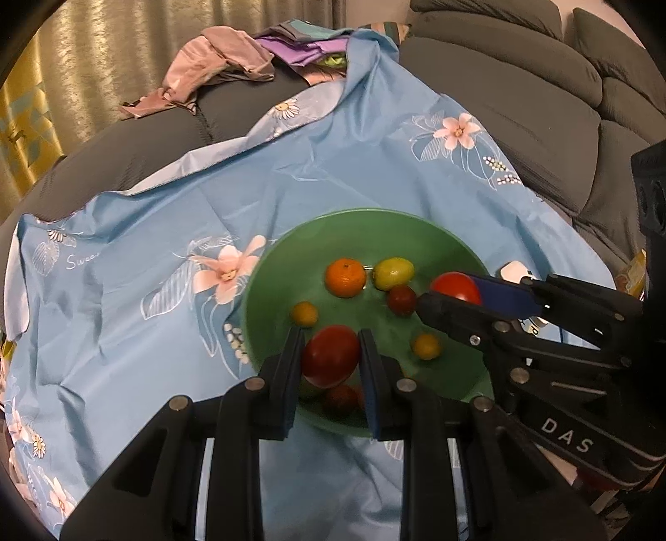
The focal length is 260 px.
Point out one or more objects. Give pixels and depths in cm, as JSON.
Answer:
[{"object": "blue flowered cloth", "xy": [145, 232], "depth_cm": 36.8}, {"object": "yellow-green fruit", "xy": [393, 272], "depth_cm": 25.6}, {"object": "grey sofa", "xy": [520, 103], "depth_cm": 40.5}, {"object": "small red tomato", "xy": [401, 300], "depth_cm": 24.1}, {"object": "green bowl", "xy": [420, 232], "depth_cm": 24.3}]

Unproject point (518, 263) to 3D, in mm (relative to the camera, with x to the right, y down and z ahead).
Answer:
(255, -12, 285)

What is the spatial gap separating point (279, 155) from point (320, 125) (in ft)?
0.37

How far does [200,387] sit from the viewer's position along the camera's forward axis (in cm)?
21.4

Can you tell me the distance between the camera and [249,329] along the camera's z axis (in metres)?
0.17

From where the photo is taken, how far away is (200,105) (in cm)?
41.6

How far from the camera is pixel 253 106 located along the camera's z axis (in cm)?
46.1

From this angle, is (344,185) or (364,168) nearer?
(344,185)

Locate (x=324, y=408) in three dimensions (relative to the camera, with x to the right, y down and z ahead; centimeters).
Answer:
(-0.8, 11.1, 18.6)

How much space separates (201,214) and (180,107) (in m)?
0.29

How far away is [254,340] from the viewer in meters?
0.18

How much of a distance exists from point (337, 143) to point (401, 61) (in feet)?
1.13

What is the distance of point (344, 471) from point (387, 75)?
2.498 ft

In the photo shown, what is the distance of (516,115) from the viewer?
0.42 meters

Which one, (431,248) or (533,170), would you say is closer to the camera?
(431,248)

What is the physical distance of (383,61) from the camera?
0.49m

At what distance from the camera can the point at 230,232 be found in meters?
0.34
